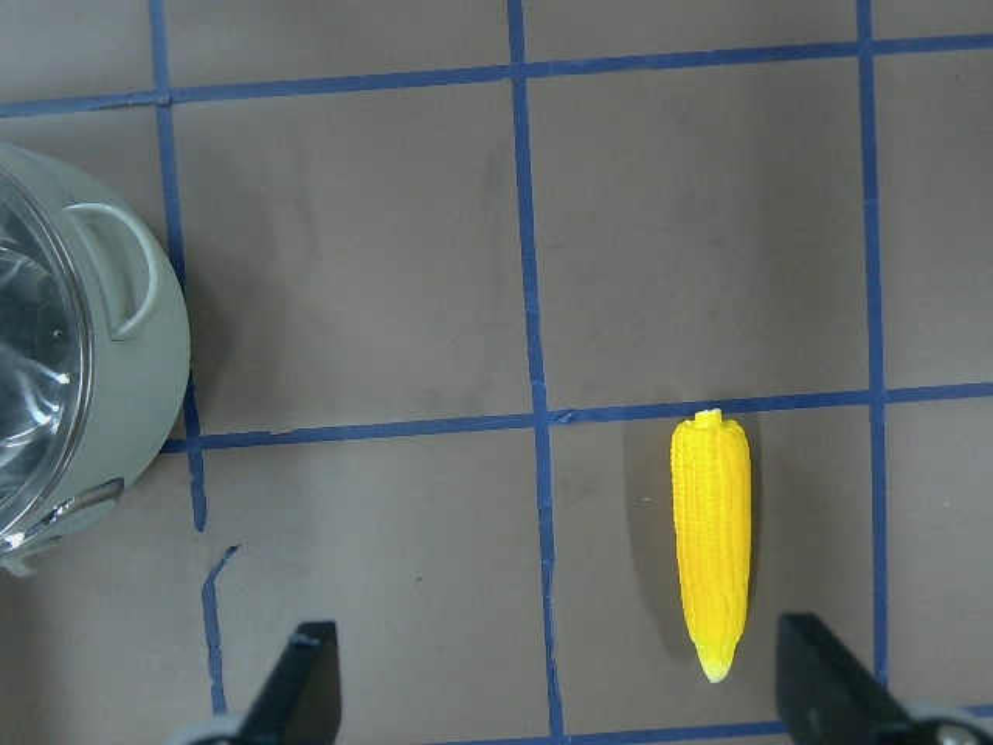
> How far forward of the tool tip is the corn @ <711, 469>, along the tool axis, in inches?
I'd say 11.9 in.
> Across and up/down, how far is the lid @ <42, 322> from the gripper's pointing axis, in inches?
Aligning the claw with the lid @ <42, 322> in the gripper's own frame takes 12.0 in left and 2.4 in up.
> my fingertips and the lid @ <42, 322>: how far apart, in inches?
Close to 17.1 in.
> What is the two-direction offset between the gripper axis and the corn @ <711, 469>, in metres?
Move the gripper 0.121 m right and 0.034 m down.
